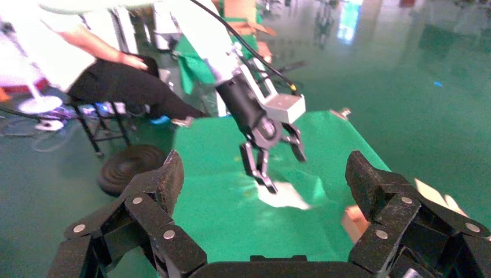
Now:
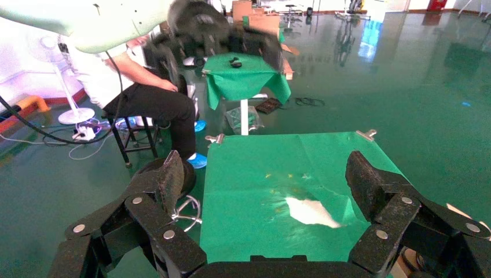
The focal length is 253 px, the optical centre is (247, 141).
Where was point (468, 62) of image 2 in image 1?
[441, 43]
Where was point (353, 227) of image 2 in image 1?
[324, 208]
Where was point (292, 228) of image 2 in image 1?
[261, 212]
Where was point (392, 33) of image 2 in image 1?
[370, 15]
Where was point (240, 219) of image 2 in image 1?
[206, 204]
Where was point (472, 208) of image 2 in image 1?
[442, 185]
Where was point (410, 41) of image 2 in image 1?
[387, 23]
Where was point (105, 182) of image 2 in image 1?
[74, 173]
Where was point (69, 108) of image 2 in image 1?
[31, 97]
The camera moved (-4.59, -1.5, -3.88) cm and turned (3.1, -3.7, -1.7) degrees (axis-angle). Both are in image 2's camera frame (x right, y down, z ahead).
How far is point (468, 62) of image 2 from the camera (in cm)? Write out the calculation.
In image 1: (441, 43)
Lens distortion: small
Without the rotation = (441, 43) rotated by (-3.1, 3.7, 1.7) degrees = (467, 60)
Disparity in y = 60 − 62 = -2 px, too small to triangulate
Depth by eye ≈ 340.9 cm
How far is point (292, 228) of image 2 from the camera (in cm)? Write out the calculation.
In image 1: (261, 212)
Lens distortion: small
Without the rotation = (261, 212) rotated by (-3.1, 3.7, 1.7) degrees = (275, 228)
Disparity in x = 275 − 292 = -17 px
Pixels from centre = 275 − 247 = 28 px
Depth = (focal length × move right − pixels from centre × move ahead) / disparity = (253 × (-4.59) − 28 × (-3.88)) / (-17) = (-1161.27 − (-108.64)) / (-17) = -1052.63 / (-17) = 61.9 cm
